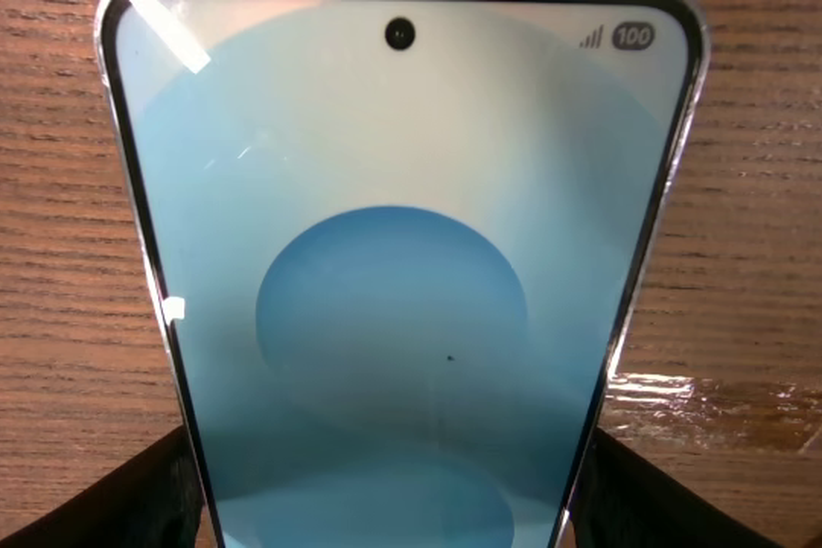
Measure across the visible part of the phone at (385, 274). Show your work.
Actual span ≈ 7.0 cm
Opposite edges: (148, 274), (638, 274)
Span in pixels = 638 − 148 = 490 px
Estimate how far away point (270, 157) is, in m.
0.062
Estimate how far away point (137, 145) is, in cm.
6.1
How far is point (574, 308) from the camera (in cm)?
7.2
